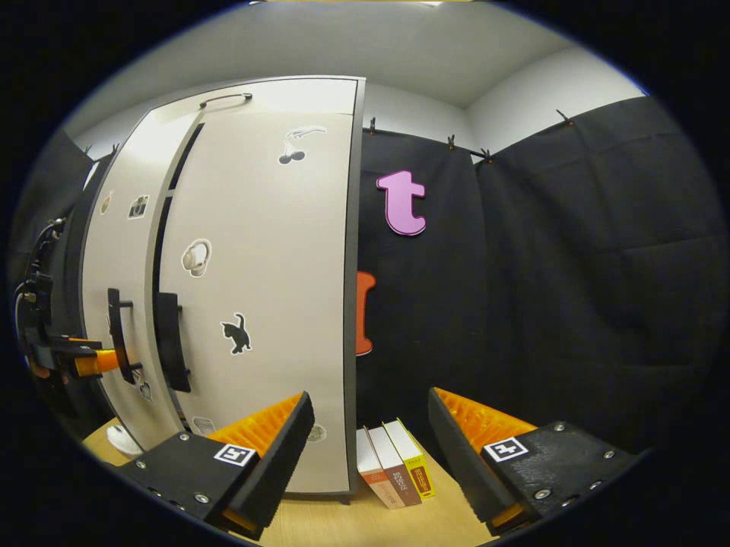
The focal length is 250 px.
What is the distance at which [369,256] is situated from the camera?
71.5cm

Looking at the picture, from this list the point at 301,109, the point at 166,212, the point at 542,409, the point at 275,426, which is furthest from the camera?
the point at 542,409

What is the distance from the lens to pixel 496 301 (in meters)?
0.75

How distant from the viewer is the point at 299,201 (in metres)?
0.28

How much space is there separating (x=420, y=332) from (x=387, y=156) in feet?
2.29

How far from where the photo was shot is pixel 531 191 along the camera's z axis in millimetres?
640

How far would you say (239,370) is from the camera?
0.797 feet

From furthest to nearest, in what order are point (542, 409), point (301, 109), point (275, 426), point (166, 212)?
point (542, 409) → point (301, 109) → point (166, 212) → point (275, 426)

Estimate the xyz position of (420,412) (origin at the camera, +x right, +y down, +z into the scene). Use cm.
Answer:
(18.8, 52.9, 67.7)

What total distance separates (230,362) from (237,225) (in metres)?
0.19

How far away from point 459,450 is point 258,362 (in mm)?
248

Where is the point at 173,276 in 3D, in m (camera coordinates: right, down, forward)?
(-0.233, 0.002, 0.228)

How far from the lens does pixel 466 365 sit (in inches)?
28.54

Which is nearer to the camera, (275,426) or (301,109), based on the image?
(275,426)

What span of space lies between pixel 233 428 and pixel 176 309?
189 millimetres

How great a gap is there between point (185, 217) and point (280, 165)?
0.15 metres

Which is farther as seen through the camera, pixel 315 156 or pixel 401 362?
pixel 401 362

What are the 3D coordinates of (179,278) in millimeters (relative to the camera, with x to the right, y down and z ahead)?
(-225, 5, 230)

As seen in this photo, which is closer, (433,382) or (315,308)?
(315,308)

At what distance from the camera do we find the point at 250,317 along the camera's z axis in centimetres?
25.3

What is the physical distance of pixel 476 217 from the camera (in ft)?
2.64

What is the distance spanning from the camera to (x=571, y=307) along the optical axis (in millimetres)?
497

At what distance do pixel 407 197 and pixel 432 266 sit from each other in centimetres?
27.1
